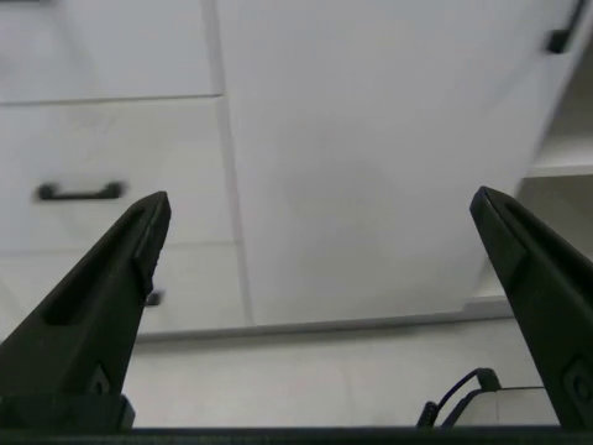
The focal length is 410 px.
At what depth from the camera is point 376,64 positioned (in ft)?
1.423

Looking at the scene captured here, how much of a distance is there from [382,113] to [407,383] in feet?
1.712

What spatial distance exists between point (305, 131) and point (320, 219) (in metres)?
0.138

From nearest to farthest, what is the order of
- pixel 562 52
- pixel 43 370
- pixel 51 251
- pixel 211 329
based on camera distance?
pixel 43 370
pixel 562 52
pixel 51 251
pixel 211 329

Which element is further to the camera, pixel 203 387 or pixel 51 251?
pixel 203 387

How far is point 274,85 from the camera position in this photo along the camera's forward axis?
1.445 ft

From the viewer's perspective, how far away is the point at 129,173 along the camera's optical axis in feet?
1.637

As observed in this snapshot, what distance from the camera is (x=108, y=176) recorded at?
19.61 inches

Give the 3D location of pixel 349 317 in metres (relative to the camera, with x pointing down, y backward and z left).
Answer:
(0.169, -0.718, -0.094)

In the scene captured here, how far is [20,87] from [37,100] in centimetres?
1.9

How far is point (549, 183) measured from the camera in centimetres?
92.3

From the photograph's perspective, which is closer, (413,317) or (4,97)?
(4,97)

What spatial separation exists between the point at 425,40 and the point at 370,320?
546mm

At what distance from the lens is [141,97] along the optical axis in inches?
17.29

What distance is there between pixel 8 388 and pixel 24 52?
1.483ft

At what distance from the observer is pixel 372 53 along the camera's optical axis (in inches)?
16.76

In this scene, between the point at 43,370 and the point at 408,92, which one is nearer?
the point at 43,370

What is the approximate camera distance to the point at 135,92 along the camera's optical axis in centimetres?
43.5

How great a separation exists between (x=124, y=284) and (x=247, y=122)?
39.4cm

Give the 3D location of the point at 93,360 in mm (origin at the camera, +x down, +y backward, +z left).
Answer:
(27, -78, 40)

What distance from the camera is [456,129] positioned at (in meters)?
0.491

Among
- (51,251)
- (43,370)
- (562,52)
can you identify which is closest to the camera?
(43,370)

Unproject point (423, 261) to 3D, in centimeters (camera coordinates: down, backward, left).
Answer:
(6.2, -63.9, -20.1)
